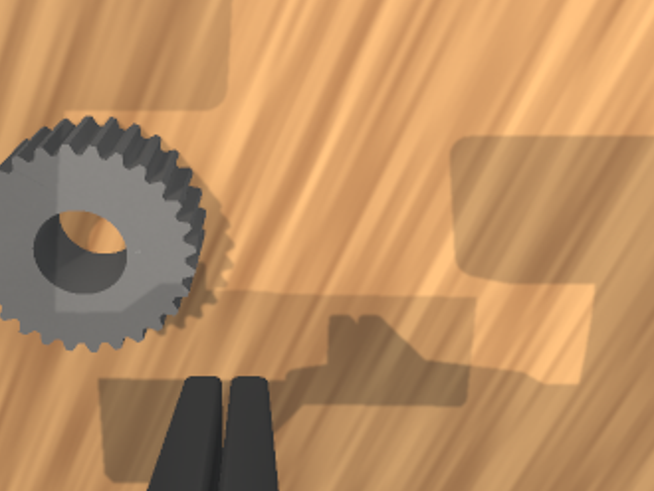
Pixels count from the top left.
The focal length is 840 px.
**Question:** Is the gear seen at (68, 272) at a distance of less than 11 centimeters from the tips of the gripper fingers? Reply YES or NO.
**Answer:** YES

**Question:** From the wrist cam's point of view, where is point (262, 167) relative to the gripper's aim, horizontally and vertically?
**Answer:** right: 0.3 centimeters and up: 1.1 centimeters

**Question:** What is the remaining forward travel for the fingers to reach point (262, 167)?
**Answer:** 5.9 centimeters

